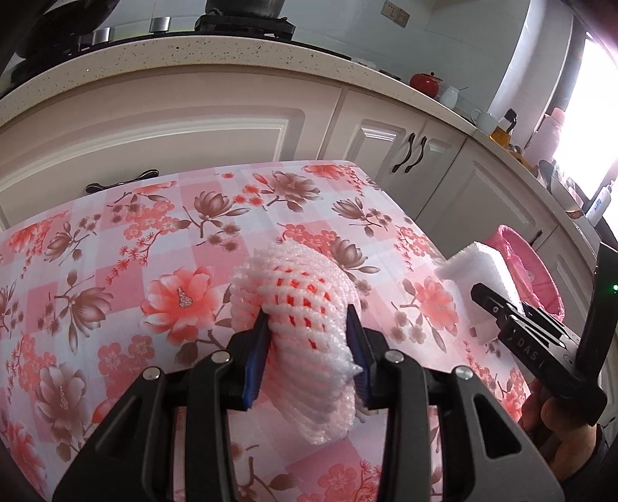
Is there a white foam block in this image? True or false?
true
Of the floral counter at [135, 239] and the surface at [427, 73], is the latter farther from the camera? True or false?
true
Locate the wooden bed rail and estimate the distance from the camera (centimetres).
I don't see any wooden bed rail in this image.
